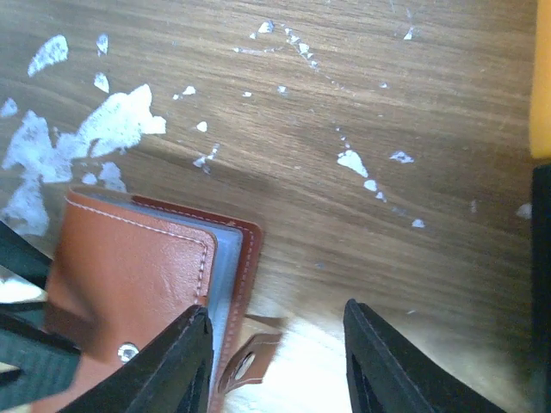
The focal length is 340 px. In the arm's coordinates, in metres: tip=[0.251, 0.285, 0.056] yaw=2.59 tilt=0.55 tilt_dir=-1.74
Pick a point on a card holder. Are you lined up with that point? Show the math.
Card holder: pixel (139, 258)
Going straight down, the gripper lands at: (303, 292)
Gap right in the image ≈ -0.050 m
Gap up in the image ≈ 0.017 m
Image right, in the arm's axes = (cos(yaw), sin(yaw)) = (cos(2.59), sin(2.59)) = (-0.852, 0.524)
Image up, in the arm's axes = (-sin(yaw), cos(yaw)) = (-0.524, -0.852)
Move = gap right × image right + gap up × image up = -0.050 × (-0.852, 0.524) + 0.017 × (-0.524, -0.852) = (0.034, -0.041) m
New position = tip + move = (0.251, 0.285) + (0.034, -0.041) = (0.285, 0.244) m
Distance to move = √(0.034² + (-0.041)²) = 0.053 m
Lined up (within 0.02 m)? 0.053 ≥ 0.02, so no
